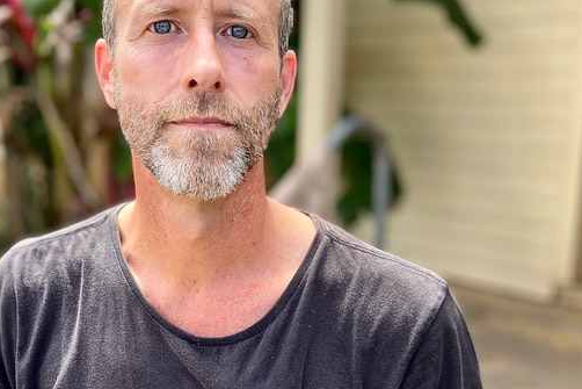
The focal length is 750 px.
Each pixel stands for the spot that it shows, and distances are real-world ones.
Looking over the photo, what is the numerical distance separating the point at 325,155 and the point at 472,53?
6.86 ft

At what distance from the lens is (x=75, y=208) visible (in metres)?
3.18

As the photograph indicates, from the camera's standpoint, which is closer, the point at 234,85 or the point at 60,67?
the point at 234,85

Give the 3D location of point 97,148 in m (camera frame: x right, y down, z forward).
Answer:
(-0.84, -0.20, 3.20)

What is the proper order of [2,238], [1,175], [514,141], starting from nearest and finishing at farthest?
[514,141]
[2,238]
[1,175]

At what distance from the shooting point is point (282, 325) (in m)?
0.96

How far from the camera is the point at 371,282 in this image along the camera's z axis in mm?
1006

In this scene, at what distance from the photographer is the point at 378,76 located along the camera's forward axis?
16.2 ft

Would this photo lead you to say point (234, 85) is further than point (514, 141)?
No

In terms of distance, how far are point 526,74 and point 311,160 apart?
6.71ft

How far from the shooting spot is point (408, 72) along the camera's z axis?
4800 mm

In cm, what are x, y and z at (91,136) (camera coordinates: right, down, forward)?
(-88, -26, 323)

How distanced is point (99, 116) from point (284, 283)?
7.69 ft

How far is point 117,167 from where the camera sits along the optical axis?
380 cm

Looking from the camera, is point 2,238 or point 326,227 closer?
point 326,227

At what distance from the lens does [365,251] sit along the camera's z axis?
106 cm

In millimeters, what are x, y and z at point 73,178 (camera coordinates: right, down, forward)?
(-910, -68, 3058)

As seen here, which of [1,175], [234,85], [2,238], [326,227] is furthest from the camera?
[1,175]

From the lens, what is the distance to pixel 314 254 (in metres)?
1.02

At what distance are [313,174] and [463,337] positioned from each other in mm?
1726

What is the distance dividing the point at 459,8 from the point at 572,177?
3.51 ft

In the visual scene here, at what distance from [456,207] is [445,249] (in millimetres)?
280

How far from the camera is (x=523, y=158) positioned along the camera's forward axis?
14.2 feet
